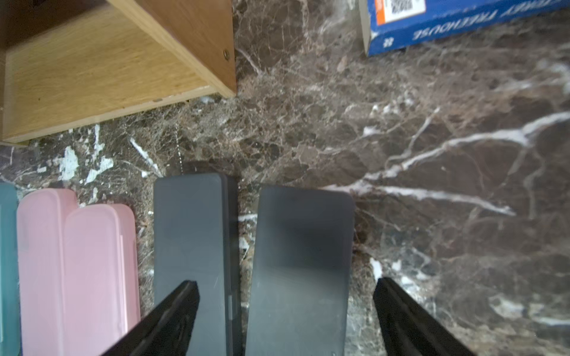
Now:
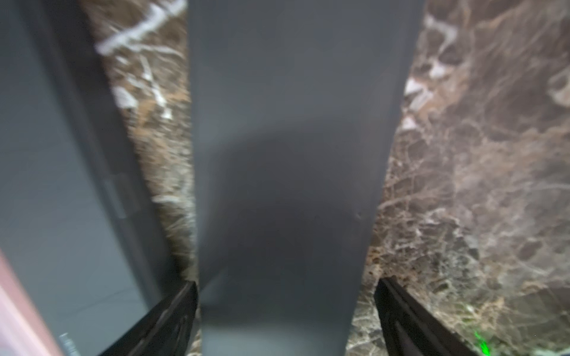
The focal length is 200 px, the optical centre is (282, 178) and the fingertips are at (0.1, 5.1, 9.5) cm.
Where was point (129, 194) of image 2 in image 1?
[235, 304]
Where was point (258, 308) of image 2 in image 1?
out of view
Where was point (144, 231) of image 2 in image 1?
[235, 328]
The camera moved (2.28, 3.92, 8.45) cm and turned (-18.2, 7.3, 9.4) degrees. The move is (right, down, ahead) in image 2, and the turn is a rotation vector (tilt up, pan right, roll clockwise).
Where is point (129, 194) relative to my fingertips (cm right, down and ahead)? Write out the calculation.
In image 1: (235, 304)
Lens distortion: small
With the camera's turn undone = (235, 304) rotated by (18.2, -7.3, -9.4) degrees = (230, 237)
Parallax in x = 230 - 129 = 101 px
Pixels from centre = 230 - 282 = -52 px
Depth = (focal length × move right - pixels from centre × move ahead) / parallax = (200 × 2.28 - (-52) × 8.45) / 101 = (456 - (-439.4)) / 101 = 895.4 / 101 = 8.9 cm
Right of the camera = (x - centre x) × depth / focal length = (129 - 282) × 8.9 / 200 = -6.8 cm
Down from the camera = (y - centre y) × depth / focal length = (194 - 178) × 8.9 / 200 = 0.7 cm
From the fingertips = (right, down, depth) - fingertips = (-6.8, 0.7, 8.9) - (0.1, 5.1, 9.5) = (-6.9, -4.4, -0.6) cm
Would closing now pinch that exact spot? no
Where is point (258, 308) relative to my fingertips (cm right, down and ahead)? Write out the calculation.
In image 1: out of view, so can't triangulate
Estimated depth ≈ 11.2 cm
Right of the camera ≈ -1.3 cm
Down from the camera ≈ 6.8 cm
From the fingertips = (right, down, depth) - fingertips = (-1.3, 6.8, 11.2) - (0.1, 5.1, 9.5) = (-1.4, 1.7, 1.7) cm
Would closing now pinch that exact spot? no
